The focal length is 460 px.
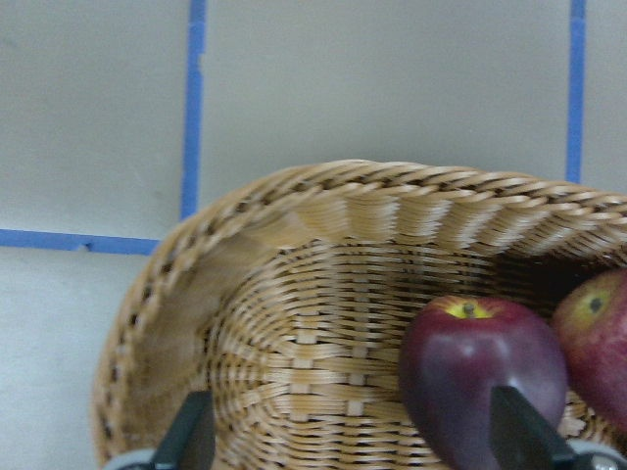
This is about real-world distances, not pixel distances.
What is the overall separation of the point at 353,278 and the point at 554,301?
4.62 inches

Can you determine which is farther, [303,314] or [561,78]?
[561,78]

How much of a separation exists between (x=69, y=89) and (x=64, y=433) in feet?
0.672

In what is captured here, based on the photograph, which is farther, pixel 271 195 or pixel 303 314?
pixel 303 314

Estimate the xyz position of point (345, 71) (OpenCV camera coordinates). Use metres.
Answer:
(0.018, -0.100, 0.278)

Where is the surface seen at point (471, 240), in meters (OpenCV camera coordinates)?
(0.085, 0.003, 0.249)

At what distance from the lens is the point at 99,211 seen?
27.0 cm

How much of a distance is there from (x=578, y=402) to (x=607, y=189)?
0.134 m

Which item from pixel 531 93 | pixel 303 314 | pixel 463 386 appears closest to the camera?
pixel 463 386

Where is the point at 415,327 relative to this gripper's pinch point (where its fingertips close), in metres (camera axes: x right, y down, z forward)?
(0.037, -0.012, 0.063)

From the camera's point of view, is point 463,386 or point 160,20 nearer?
point 463,386

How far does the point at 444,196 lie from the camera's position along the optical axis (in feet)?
0.663

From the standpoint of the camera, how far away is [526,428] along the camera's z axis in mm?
119

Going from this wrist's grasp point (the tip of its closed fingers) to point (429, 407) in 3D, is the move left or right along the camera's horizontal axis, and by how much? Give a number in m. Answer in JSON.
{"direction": "right", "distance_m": 0.040}

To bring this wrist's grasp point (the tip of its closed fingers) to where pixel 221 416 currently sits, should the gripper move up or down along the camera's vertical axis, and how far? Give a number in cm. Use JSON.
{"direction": "down", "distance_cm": 4.4}

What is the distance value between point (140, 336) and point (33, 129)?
15.4 centimetres

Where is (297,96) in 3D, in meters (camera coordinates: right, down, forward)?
(-0.011, -0.084, 0.276)

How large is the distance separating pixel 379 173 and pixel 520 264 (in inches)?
4.58

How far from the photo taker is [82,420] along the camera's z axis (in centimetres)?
27.2

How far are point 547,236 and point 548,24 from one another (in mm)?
145

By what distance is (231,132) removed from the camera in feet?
0.899

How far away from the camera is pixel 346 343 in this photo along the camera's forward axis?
0.258 m

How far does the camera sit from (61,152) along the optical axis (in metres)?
0.268

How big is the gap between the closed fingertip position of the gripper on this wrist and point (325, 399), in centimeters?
10.5

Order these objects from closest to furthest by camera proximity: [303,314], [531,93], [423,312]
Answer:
[423,312]
[303,314]
[531,93]

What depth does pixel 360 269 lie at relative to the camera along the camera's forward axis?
0.258 m

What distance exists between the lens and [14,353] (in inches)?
10.59
